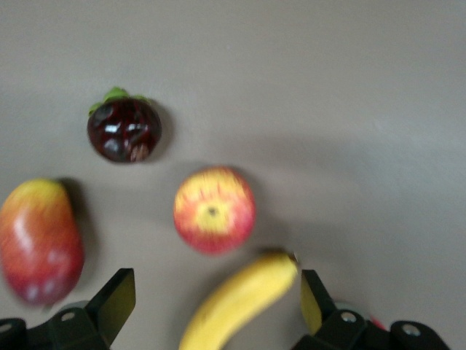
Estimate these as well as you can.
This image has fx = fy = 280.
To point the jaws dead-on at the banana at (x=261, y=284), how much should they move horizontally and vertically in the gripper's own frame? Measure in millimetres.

Right by 34 mm; down by 44 mm.

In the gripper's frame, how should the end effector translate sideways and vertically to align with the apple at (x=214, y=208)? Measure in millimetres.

Left by 6 mm; up by 33 mm.

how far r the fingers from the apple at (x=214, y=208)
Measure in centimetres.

7.1 cm.

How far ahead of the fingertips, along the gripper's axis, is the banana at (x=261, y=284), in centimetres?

9.4 cm.

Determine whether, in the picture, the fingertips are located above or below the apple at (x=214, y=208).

Below.

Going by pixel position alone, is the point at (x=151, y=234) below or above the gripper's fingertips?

Above.

